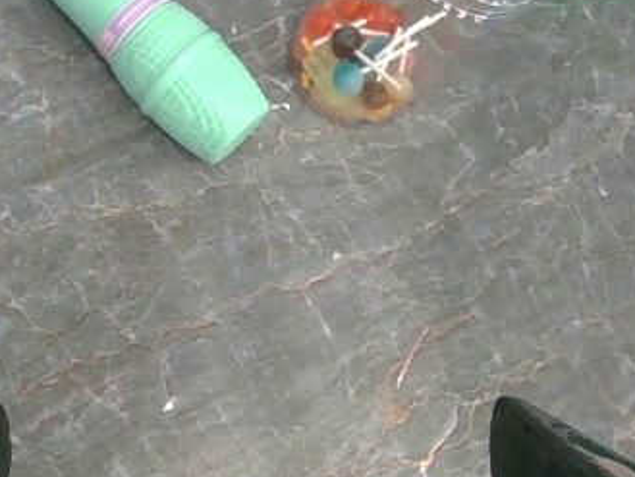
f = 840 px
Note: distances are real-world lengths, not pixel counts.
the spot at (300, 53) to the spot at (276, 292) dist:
11.2 centimeters
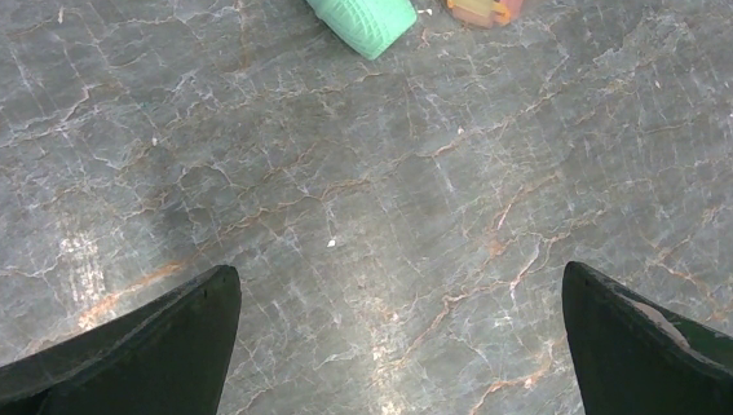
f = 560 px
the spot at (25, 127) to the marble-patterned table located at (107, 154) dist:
3.7 centimeters
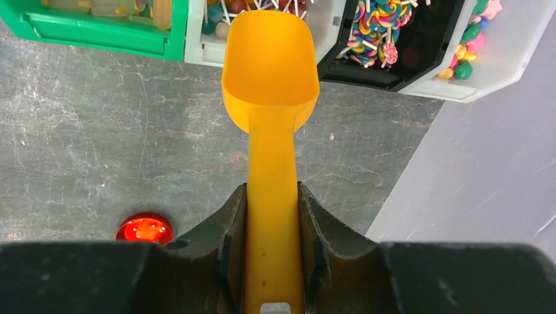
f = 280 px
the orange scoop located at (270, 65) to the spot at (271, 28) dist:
2.7 centimeters
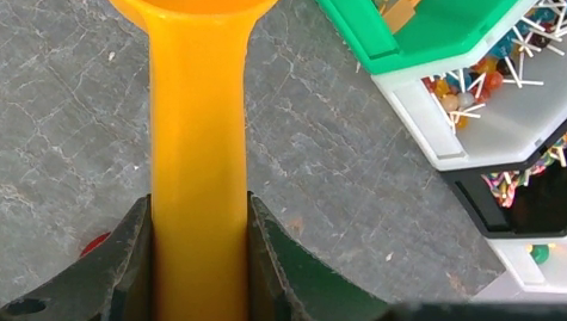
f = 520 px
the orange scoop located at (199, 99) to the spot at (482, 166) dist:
35.3 centimeters
